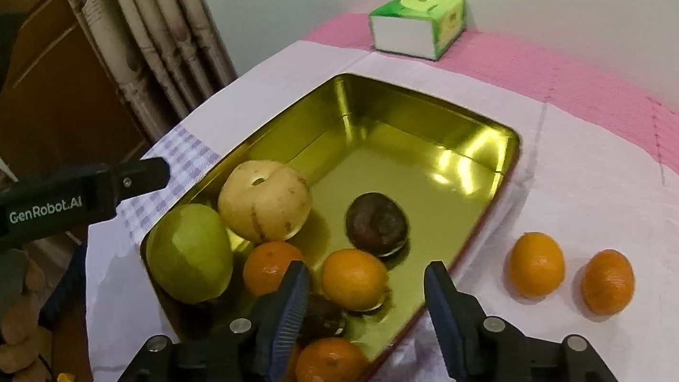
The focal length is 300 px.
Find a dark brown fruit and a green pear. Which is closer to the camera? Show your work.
Dark brown fruit: at (377, 225), depth ≈ 17.8 cm
Green pear: at (190, 251), depth ≈ 14.9 cm
Compare the depths: 14.9 < 17.8
Closer to the camera: green pear
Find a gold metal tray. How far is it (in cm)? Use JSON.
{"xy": [464, 141], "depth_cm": 22.3}
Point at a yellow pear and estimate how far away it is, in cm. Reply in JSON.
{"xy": [267, 199], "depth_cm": 17.5}
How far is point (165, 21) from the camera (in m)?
0.708
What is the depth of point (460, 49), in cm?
35.8
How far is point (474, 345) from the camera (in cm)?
6.5
